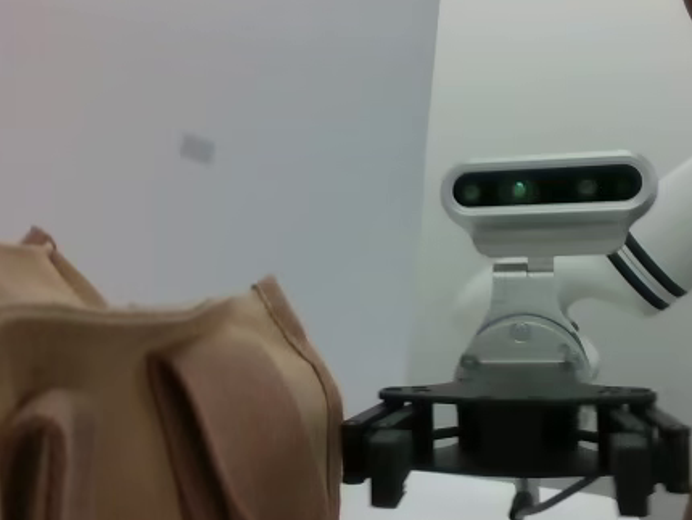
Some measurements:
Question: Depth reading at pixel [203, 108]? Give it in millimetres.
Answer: Around 818 mm.

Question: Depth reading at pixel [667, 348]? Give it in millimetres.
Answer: Around 1927 mm.

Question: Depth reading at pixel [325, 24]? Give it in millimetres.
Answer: Around 794 mm.

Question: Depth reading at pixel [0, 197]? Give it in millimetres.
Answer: Around 856 mm.

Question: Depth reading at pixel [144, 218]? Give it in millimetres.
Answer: Around 836 mm.

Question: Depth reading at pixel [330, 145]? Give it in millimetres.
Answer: Around 803 mm.

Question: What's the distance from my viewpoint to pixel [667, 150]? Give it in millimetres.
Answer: Around 1898 mm.

